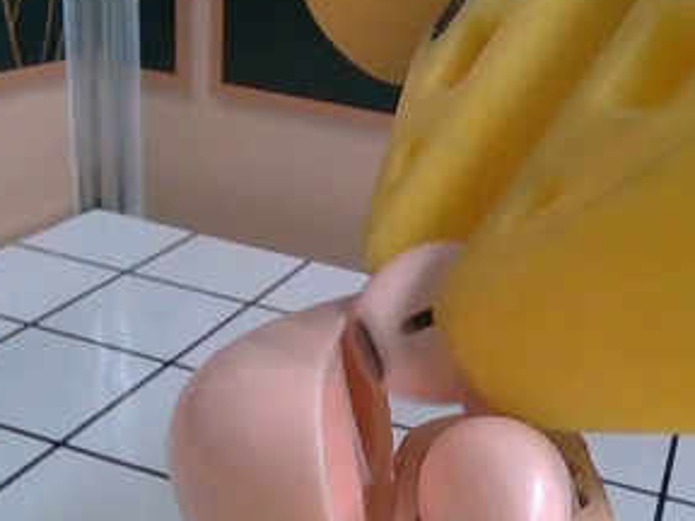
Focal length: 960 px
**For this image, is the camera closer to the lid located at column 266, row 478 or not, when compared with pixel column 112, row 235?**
yep

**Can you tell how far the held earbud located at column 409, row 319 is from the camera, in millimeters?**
85 millimeters

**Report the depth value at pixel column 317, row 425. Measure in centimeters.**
7.2 centimeters

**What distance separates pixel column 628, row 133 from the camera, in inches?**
2.7 inches

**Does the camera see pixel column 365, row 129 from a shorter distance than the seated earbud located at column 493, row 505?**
nope

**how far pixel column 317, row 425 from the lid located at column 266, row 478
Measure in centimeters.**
0.5 centimeters

